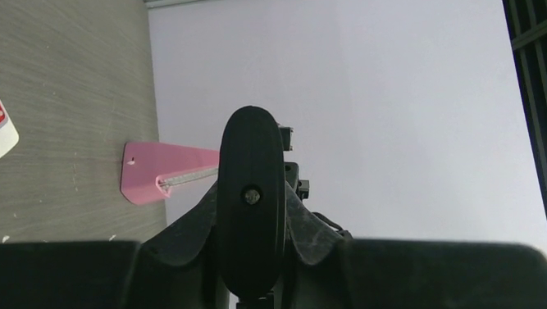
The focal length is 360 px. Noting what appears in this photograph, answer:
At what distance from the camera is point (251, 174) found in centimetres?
8.4

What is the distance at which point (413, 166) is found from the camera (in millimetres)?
896

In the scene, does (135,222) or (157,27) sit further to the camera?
(157,27)

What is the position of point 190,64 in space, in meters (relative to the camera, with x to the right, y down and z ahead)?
(-0.219, -0.238, 0.915)

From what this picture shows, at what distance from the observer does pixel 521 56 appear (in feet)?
8.53

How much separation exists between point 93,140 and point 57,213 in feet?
0.48

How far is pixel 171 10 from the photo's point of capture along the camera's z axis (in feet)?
3.03

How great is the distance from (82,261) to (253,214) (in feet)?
0.17

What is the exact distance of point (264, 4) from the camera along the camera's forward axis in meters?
0.92

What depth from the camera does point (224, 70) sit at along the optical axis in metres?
0.91

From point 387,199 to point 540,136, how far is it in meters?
2.33

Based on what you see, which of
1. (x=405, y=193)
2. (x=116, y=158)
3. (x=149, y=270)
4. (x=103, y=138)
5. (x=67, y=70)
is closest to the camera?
(x=149, y=270)

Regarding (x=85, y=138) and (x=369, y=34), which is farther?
(x=369, y=34)

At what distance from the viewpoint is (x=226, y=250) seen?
8.3 centimetres

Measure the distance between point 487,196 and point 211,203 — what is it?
37.60 inches

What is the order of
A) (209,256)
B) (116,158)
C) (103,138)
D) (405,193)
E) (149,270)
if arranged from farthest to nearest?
(405,193), (116,158), (103,138), (209,256), (149,270)

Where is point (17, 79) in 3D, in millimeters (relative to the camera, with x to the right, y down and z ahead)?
(-304, -89, 399)

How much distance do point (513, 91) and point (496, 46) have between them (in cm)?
12.2

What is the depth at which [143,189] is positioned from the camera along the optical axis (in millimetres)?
649

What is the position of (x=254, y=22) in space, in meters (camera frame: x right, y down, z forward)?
(-0.051, -0.349, 0.919)

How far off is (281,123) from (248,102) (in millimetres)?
102

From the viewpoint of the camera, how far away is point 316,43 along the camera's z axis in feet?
3.00

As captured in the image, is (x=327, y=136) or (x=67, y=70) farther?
(x=327, y=136)
